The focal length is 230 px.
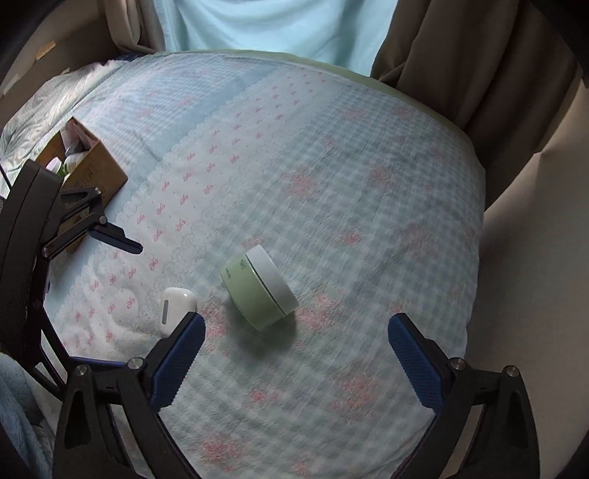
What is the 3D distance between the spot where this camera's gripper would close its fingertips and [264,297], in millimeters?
51

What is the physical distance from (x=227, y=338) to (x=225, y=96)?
1.471 feet

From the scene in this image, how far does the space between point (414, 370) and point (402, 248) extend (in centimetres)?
20.0

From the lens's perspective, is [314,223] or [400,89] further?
[400,89]

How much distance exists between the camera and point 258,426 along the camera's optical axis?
0.18 m

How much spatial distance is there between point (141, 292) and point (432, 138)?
0.55 meters

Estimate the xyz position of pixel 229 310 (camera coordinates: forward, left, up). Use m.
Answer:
(0.226, 0.069, -0.061)

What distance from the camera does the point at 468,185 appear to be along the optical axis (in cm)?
31.4

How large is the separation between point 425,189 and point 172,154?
1.331 feet

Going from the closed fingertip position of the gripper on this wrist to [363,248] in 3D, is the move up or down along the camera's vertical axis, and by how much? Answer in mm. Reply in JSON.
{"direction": "up", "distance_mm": 41}

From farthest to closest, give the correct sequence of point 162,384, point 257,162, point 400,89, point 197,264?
point 400,89 → point 257,162 → point 197,264 → point 162,384

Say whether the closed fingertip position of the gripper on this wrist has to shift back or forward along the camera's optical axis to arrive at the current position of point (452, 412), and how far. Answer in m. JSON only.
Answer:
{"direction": "back", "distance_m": 0.088}

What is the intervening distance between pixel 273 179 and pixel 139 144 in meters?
0.29

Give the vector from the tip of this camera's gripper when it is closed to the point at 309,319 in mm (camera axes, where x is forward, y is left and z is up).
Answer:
(92, -14, -31)

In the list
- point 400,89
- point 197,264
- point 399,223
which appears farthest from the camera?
point 400,89

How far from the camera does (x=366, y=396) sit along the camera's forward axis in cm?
18.9

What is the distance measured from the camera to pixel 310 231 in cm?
25.9

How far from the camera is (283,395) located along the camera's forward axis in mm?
191

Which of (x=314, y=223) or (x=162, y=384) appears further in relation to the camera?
(x=314, y=223)

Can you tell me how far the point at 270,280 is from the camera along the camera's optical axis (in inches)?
6.89

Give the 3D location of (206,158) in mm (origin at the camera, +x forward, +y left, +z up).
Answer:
(302, 133, 141)

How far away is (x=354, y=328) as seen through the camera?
0.22 m

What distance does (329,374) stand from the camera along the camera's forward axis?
0.20m

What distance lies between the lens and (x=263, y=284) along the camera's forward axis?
17.5 cm

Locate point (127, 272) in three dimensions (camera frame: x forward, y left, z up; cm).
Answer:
(23.8, 22.0, -2.6)

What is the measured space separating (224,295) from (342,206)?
0.17m

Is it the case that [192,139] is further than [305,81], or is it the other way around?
[305,81]
